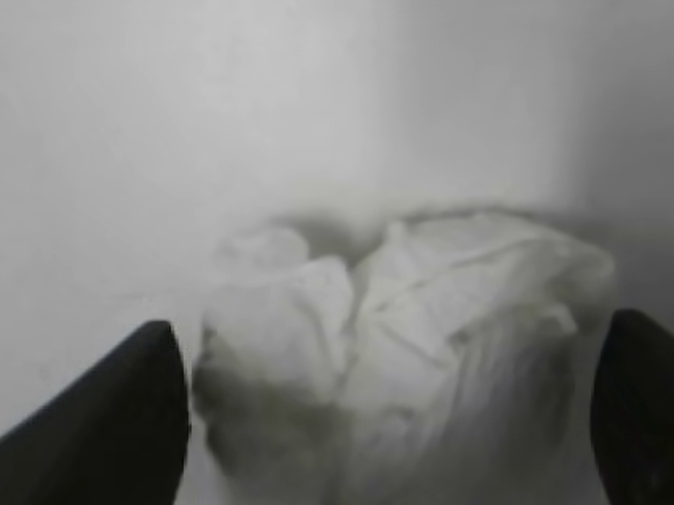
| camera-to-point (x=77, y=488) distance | 87 mm |
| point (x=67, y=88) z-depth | 135 mm |
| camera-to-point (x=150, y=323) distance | 117 mm |
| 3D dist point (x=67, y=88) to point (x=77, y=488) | 73 mm |
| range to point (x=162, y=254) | 140 mm |
